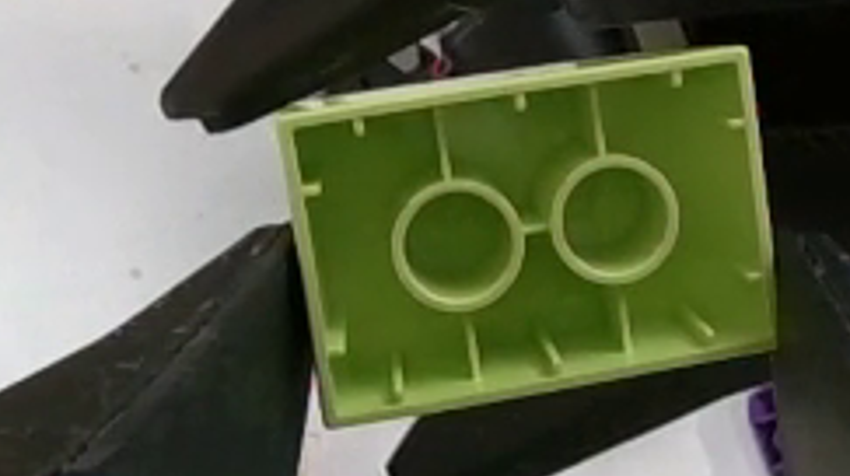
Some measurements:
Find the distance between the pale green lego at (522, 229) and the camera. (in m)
That's 0.137 m.
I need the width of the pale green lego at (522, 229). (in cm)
3.1 cm or so.
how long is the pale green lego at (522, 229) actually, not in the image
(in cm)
4.8 cm.
